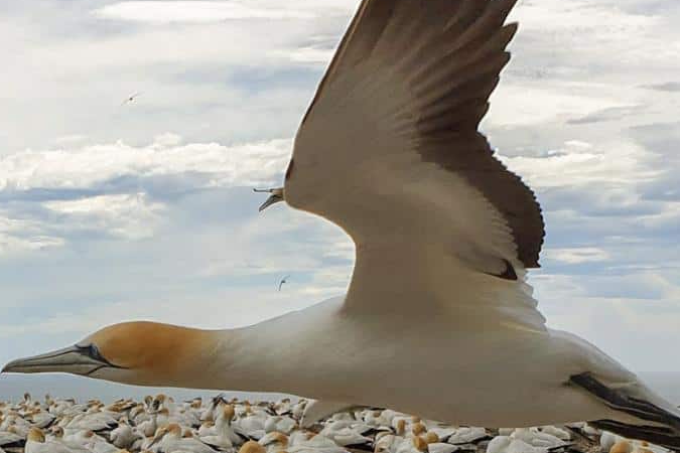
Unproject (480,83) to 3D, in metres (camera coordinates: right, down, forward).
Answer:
(0.34, -0.34, 3.42)

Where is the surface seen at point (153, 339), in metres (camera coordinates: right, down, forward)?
(-0.51, 0.31, 3.87)

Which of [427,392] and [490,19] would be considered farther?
[427,392]

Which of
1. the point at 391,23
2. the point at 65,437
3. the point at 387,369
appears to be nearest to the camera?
the point at 391,23

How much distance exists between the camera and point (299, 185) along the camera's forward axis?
3627 millimetres

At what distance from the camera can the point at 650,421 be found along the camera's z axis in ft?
13.4

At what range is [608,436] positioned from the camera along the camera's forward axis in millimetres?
15076

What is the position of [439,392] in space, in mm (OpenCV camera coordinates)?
(283, 471, 4012)

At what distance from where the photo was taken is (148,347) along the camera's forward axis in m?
3.86

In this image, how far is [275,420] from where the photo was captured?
17.8m

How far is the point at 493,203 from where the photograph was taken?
3729 mm

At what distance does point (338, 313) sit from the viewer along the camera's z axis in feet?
13.3

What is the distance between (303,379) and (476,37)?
1132mm

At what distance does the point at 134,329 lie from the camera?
3878 millimetres

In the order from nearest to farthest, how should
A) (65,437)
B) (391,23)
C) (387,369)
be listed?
1. (391,23)
2. (387,369)
3. (65,437)

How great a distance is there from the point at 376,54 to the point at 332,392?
1111 millimetres

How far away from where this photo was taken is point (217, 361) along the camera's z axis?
154 inches

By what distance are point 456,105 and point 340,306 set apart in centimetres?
82

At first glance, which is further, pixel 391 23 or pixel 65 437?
pixel 65 437

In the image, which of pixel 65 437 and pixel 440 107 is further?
pixel 65 437

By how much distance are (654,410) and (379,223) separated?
3.21ft

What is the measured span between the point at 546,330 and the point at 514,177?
636 mm

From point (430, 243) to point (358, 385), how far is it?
47cm
